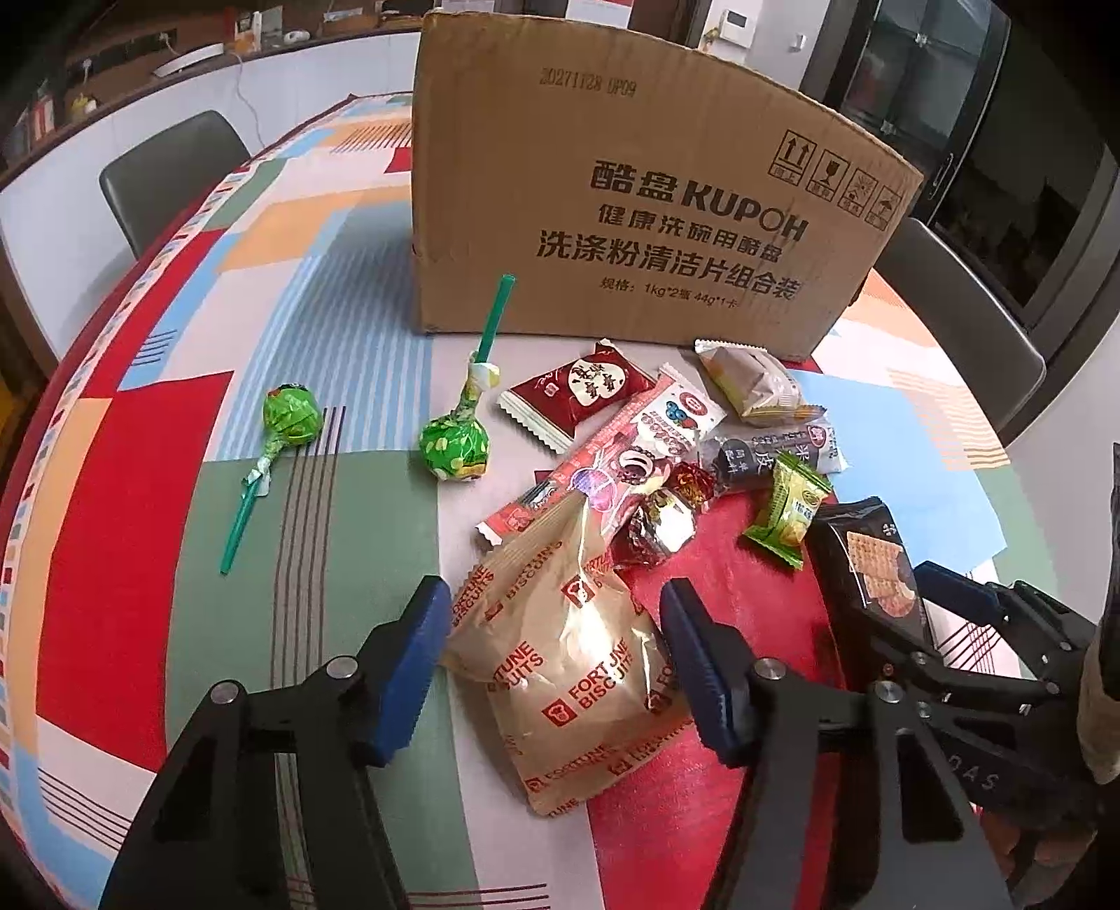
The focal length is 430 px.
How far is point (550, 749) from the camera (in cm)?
9.1
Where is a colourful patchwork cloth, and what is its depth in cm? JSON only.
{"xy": [285, 279], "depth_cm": 21.1}
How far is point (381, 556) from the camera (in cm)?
13.7
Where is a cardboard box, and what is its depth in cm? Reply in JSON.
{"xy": [655, 191], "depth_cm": 13.7}
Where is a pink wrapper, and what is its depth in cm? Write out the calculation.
Location: (628, 459)
Endpoints: (580, 446), (634, 508)
Apparent size = sqrt((634 - 580)^2 + (508 - 446)^2) = 82 px
Real size: about 3.1 cm
Distance from the camera = focal length * real size / apparent size = 430 * 3.1 / 82 = 16.3 cm
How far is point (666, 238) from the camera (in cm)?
15.7
